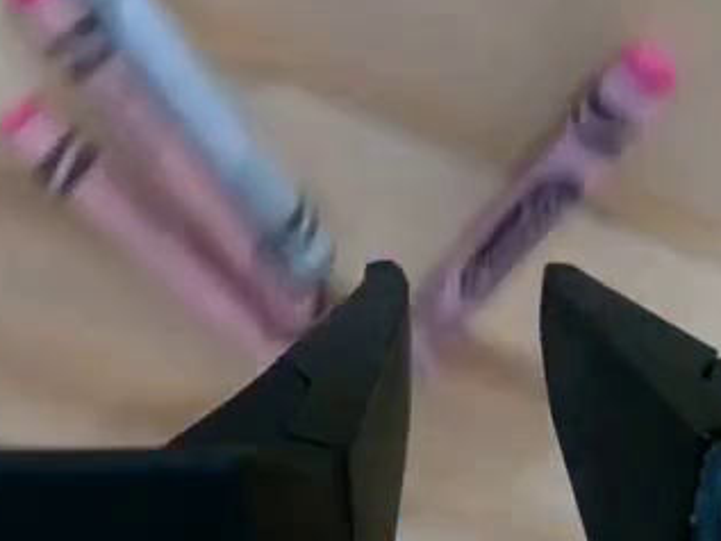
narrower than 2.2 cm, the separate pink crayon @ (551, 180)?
yes

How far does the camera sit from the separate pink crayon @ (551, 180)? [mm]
115 mm

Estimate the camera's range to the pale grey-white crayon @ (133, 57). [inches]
4.0 in

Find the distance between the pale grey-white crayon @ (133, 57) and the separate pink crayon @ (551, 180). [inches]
2.5 in

